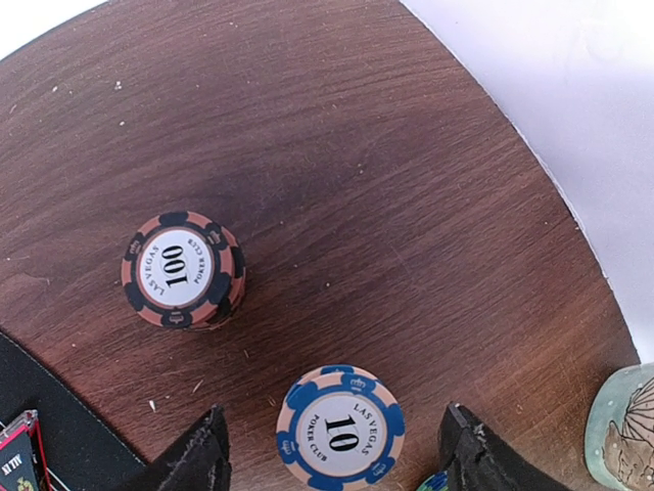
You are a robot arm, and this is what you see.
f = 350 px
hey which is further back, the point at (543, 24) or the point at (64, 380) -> point at (543, 24)
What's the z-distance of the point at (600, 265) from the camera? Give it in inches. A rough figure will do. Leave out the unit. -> 7
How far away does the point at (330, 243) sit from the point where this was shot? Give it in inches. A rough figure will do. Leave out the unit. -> 6
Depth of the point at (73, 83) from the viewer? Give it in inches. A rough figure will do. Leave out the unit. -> 7
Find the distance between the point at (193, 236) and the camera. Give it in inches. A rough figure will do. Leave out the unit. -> 4
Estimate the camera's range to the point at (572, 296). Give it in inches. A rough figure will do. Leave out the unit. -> 6
